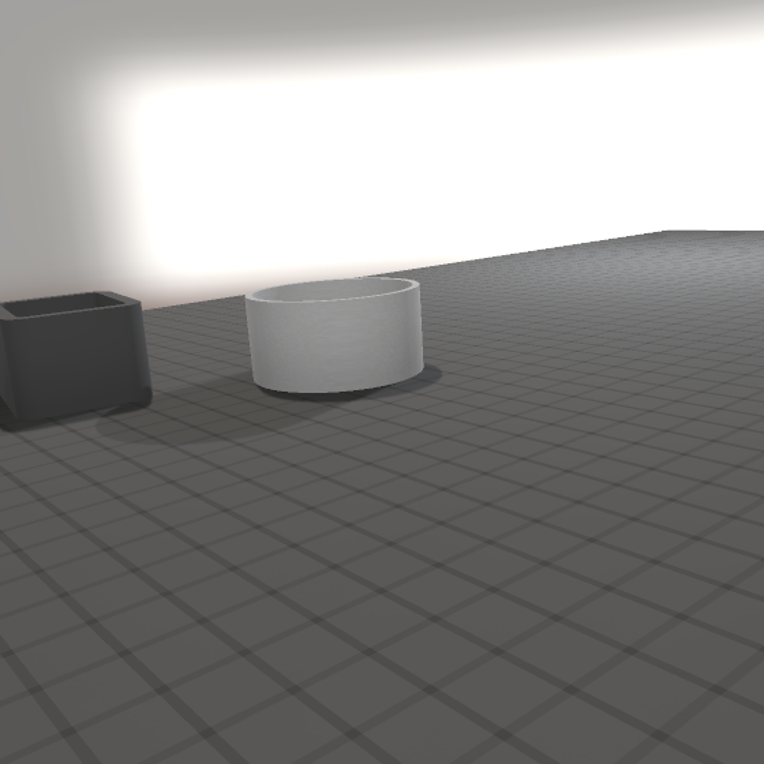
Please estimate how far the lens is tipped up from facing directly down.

77°

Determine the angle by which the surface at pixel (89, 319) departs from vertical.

0°

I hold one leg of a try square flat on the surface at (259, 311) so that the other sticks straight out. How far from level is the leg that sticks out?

0°

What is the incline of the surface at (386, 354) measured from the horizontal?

90°

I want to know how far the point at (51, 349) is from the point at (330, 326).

135 millimeters

